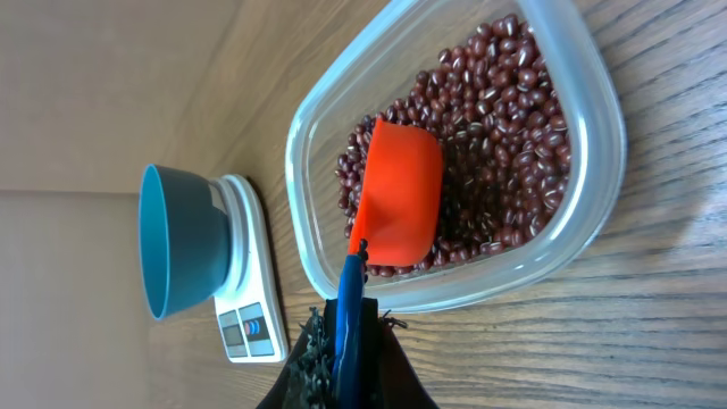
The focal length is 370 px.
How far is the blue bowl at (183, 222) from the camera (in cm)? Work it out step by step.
Actual span ≈ 14.0 cm
Edges: (180, 170), (188, 307)
Apparent span = sqrt((188 - 180)^2 + (307 - 170)^2) = 137 px
Distance = focal length * actual span / apparent span = 370 * 14.0 / 137 = 37.8 cm
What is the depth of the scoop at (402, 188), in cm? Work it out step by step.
Actual span ≈ 5.8 cm
Edges: (386, 264), (415, 128)
Apparent span = sqrt((415 - 386)^2 + (264 - 128)^2) = 139 px
Distance = focal length * actual span / apparent span = 370 * 5.8 / 139 = 15.4 cm
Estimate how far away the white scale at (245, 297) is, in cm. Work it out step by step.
Actual span ≈ 20.9 cm
Edges: (223, 177), (258, 361)
Apparent span = sqrt((258 - 223)^2 + (361 - 177)^2) = 187 px
Distance = focal length * actual span / apparent span = 370 * 20.9 / 187 = 41.4 cm
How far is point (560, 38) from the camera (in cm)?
10.0
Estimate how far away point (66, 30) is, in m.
0.458
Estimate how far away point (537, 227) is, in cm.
14.3
